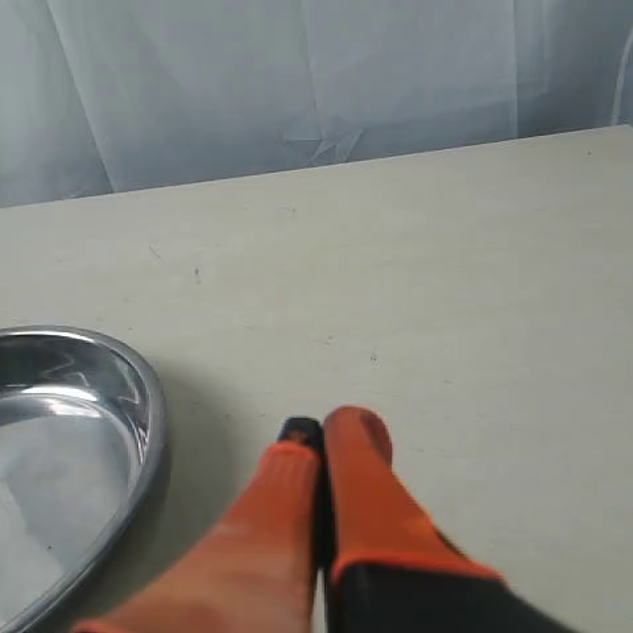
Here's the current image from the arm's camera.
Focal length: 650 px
Would you need to slide right to line up with the steel bowl at 36,422?
No.
remaining gripper advance to the steel bowl at 36,422?
24.4 centimetres.
